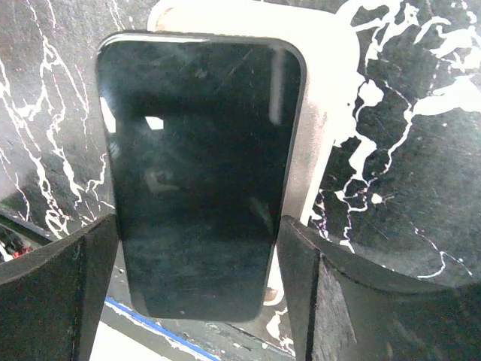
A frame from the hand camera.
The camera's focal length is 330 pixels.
How much does the wrist need to advance for the fingertips to be even with the phone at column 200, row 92? Give it in cm.
1.7
Please check if the fingers are aligned to the phone within 3.4 centimetres.
Nope
